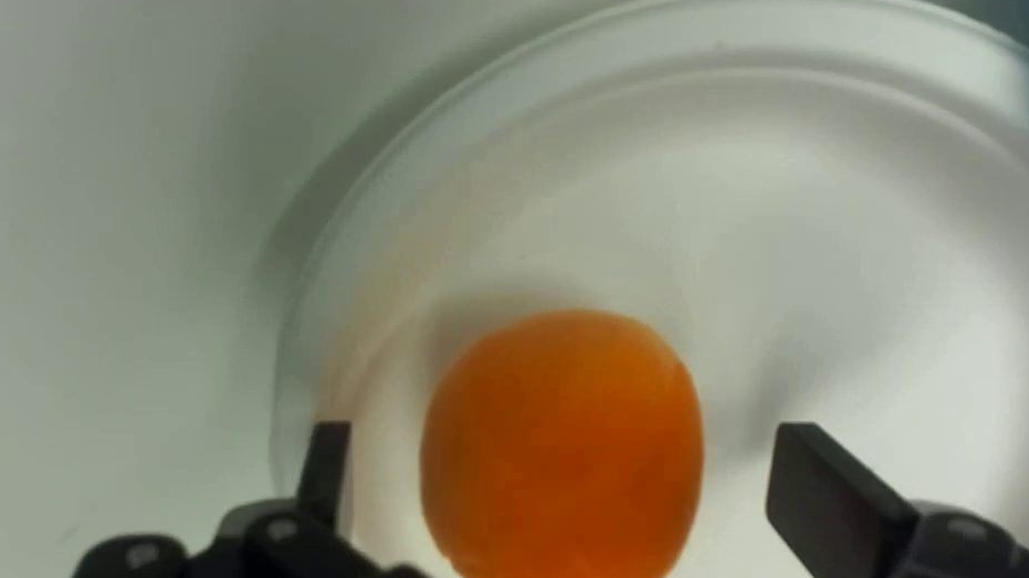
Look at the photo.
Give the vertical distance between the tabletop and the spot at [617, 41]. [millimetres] It's 21 millimeters up.
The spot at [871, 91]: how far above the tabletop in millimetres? Its height is 15 millimeters.
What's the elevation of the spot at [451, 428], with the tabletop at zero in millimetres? Its height is 37 millimeters.
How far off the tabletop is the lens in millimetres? It's 167 millimeters up.
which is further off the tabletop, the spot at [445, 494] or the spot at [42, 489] It's the spot at [445, 494].
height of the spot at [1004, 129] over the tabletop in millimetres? Its height is 18 millimeters.
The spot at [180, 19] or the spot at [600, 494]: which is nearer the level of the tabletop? The spot at [180, 19] is lower.
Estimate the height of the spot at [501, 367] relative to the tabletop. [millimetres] It's 32 millimeters up.
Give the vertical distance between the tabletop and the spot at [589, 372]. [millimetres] Its height is 35 millimeters.
